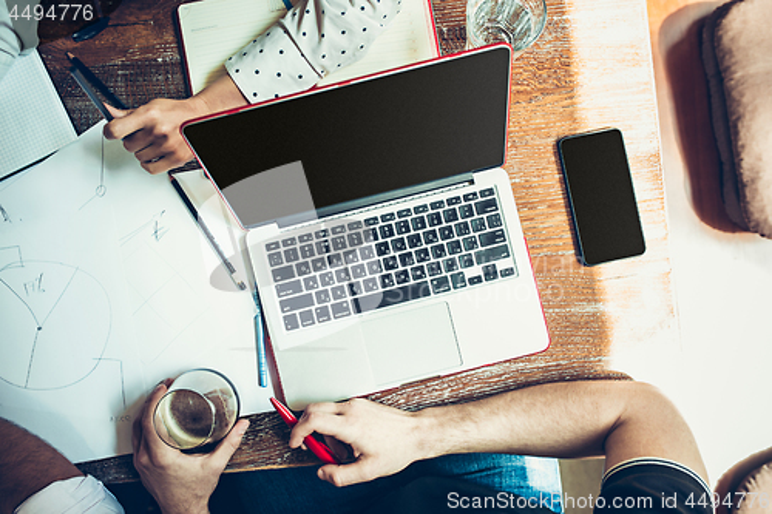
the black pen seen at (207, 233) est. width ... 0.3 inches
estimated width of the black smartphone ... 2.7 inches
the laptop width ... 12.5 inches
